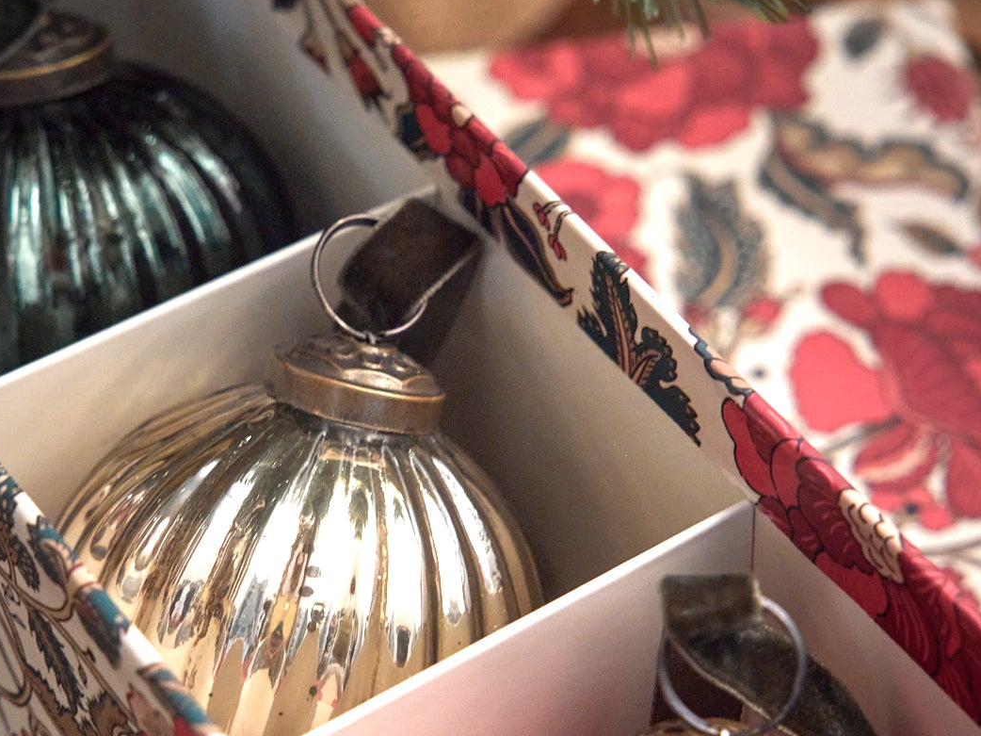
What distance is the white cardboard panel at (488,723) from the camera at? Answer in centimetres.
Approximately 39.8cm.

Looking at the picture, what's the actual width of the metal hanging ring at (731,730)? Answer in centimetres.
It's about 2.1cm across.

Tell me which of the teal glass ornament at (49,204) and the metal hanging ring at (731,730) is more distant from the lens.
The teal glass ornament is more distant.

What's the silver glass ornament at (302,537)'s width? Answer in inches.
I'd say 2.8in.

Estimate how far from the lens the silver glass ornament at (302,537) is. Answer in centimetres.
It's 40.4cm away.

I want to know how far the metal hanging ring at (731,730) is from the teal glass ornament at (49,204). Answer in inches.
About 6.9in.

